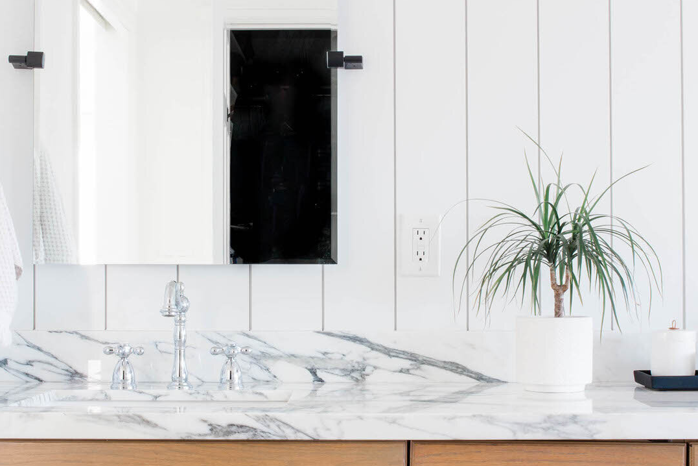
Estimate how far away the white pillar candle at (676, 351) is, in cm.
152.0
